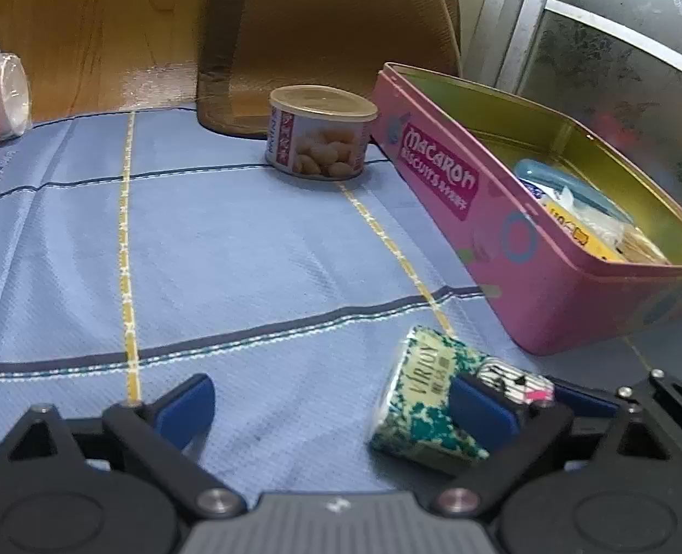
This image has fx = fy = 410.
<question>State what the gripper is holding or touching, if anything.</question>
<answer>Its right finger appears to be touching or right in front of a green and white packet, but nothing is gripped between the two fingers.</answer>
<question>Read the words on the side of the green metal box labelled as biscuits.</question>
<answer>The box is pink outside, not green; it reads "Macaron Biscuits".</answer>
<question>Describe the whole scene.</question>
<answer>A black gripper with blue finger pads reaches over a blue cloth with yellow and dark stripes. A green and white packet lies near its right finger, and an open pink box with some items inside stands at the right. Further back are a small round can with a picture of nuts or similar food on it and a brown object against a wooden surface.</answer>
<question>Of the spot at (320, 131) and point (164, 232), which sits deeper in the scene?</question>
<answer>spot at (320, 131)</answer>
